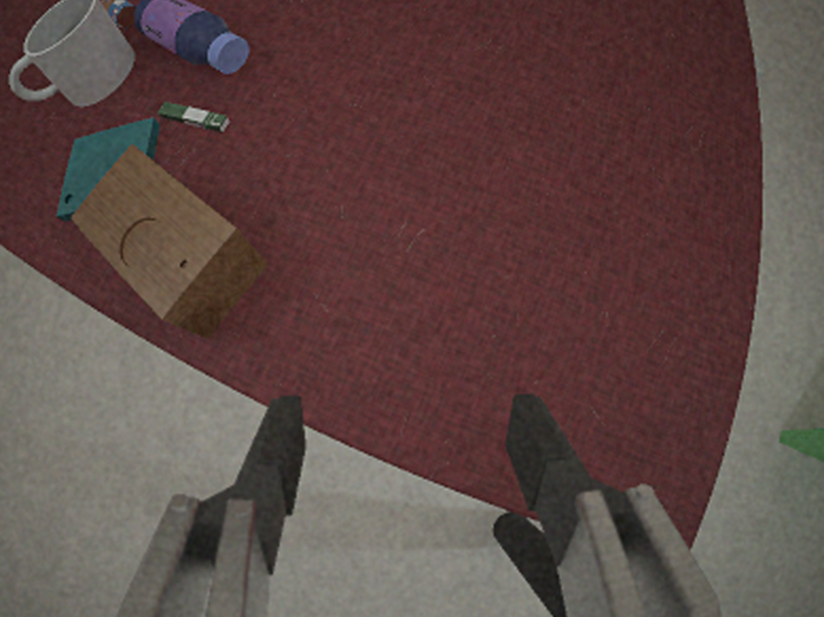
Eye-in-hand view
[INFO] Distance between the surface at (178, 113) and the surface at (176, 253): 15.3 cm
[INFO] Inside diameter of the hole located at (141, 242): 3.0 cm
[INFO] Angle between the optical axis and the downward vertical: 13 degrees
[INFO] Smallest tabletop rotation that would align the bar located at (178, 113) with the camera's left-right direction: 22 degrees
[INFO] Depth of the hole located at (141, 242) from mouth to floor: 0.3 cm
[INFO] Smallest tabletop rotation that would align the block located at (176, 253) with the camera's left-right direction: 37 degrees
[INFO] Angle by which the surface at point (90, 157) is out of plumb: 90 degrees
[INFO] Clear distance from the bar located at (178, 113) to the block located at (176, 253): 5.0 cm
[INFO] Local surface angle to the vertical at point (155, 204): 90 degrees
